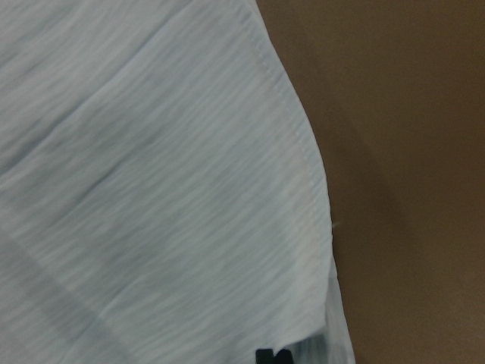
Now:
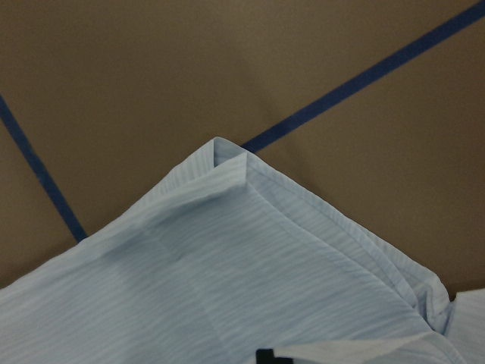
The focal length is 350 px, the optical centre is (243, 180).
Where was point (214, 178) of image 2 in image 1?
out of view
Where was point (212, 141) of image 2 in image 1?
out of view
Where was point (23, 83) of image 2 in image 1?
out of view
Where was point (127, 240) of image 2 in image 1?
out of view
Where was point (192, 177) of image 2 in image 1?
out of view
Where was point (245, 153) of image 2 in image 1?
out of view
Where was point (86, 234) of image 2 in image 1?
out of view
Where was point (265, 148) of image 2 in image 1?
out of view
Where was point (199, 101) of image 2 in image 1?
out of view
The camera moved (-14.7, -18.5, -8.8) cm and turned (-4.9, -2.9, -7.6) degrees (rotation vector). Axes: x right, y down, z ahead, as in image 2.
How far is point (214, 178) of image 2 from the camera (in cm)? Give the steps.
Same point in image 1: out of view, so can't triangulate
Depth: about 24.5 cm
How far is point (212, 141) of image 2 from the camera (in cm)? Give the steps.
Same point in image 1: out of view, so can't triangulate
Depth: about 24.4 cm
